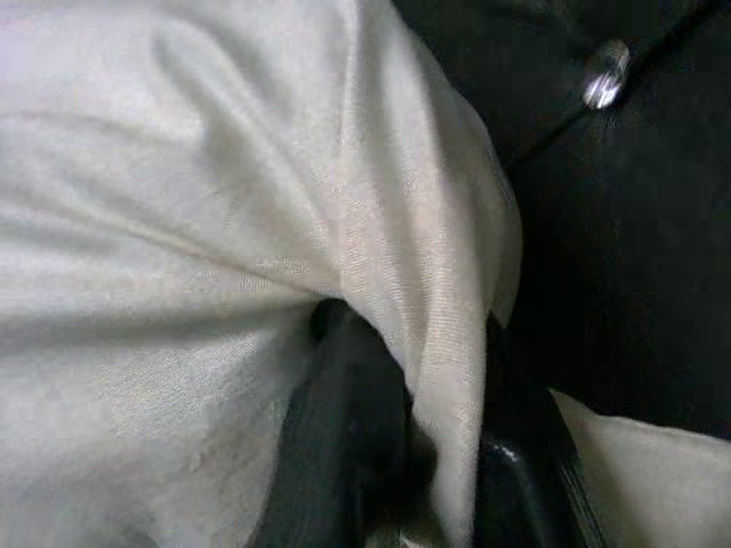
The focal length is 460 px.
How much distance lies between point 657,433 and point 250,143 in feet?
0.317

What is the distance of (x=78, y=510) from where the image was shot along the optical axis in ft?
0.259

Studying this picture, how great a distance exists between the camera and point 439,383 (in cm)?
6.2

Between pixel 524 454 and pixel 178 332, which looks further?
pixel 178 332

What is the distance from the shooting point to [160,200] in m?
0.084

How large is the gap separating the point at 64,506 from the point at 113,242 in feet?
0.149

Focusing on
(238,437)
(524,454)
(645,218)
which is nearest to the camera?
(524,454)

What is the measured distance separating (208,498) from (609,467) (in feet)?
0.231

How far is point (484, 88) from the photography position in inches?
7.85

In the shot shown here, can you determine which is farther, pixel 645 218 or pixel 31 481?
pixel 645 218

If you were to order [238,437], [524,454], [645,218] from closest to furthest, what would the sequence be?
1. [524,454]
2. [238,437]
3. [645,218]

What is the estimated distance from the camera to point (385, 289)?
2.70 inches

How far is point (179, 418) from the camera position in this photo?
0.251 ft

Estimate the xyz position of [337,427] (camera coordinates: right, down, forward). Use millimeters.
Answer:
(-4, 20, 59)

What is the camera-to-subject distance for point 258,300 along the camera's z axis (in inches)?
3.20

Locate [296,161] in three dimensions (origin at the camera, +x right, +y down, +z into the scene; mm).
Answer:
(-13, -20, 85)

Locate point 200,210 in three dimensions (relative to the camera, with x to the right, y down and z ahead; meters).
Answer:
(-0.029, -0.010, 0.083)

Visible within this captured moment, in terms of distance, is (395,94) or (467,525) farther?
(395,94)

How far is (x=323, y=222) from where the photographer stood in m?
0.081

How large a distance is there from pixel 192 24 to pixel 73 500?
9.4cm

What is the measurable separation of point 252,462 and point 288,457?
23 millimetres

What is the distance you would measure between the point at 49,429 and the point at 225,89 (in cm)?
6.9

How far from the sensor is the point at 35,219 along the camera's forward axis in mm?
89
